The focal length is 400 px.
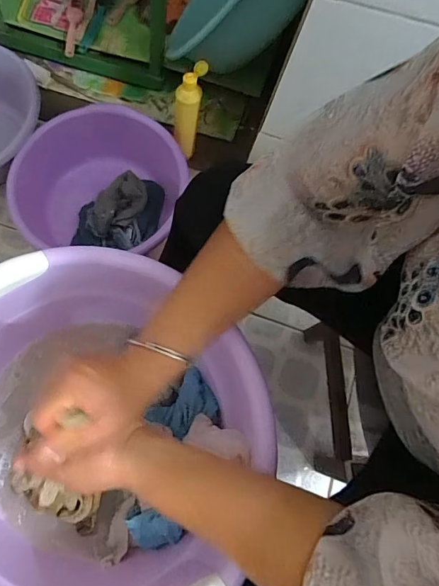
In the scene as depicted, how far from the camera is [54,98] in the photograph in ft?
3.113

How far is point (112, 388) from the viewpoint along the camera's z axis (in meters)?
0.329

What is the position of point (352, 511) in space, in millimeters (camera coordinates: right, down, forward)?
(91, 160, 323)

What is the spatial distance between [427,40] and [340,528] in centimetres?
55.7

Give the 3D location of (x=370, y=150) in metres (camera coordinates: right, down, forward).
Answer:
(0.096, -0.097, 0.294)

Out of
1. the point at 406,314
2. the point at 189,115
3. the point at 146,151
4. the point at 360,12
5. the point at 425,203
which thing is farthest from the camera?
the point at 146,151

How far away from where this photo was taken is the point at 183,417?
501 mm

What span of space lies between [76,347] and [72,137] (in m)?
0.522

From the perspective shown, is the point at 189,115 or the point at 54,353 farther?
the point at 189,115

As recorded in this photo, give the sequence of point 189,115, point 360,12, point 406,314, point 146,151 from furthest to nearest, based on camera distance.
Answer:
point 146,151, point 189,115, point 360,12, point 406,314

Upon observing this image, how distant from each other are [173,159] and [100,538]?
769mm

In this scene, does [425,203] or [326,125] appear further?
[326,125]

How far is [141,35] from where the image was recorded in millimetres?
971

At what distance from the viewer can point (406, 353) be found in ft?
1.084

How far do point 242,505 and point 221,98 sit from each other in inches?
35.58

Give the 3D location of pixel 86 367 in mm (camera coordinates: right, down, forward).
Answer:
(-116, 62, 324)

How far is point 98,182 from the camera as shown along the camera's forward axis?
0.942m

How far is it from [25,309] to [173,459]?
0.885ft

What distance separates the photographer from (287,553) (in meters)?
0.298

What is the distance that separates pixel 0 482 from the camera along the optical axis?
18.66 inches

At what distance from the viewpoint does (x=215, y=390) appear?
0.491 meters

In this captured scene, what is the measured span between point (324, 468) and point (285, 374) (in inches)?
7.16
